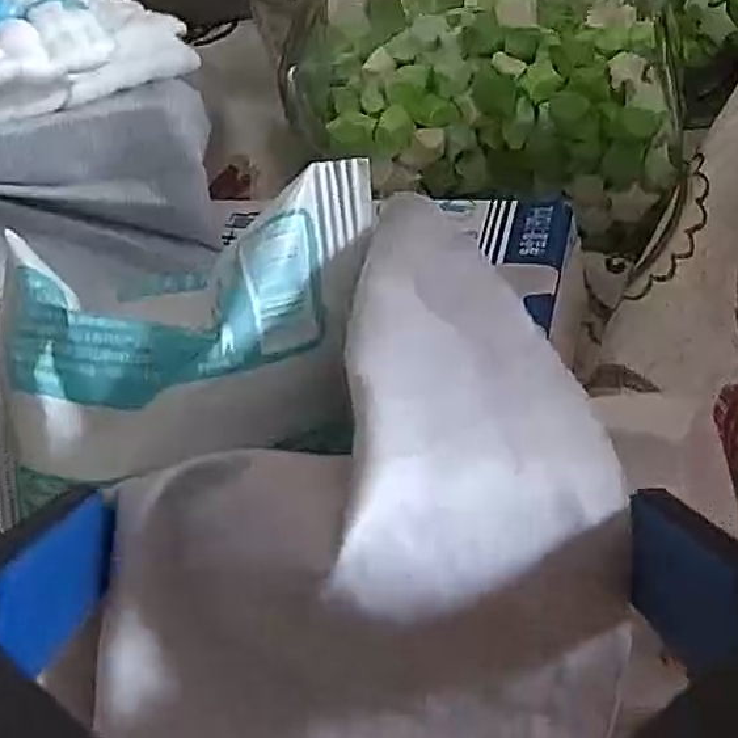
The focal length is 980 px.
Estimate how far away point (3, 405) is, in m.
0.19
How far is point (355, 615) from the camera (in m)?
0.13
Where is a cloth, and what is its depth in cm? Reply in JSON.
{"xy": [420, 595], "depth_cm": 13.3}
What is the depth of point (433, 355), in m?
0.15
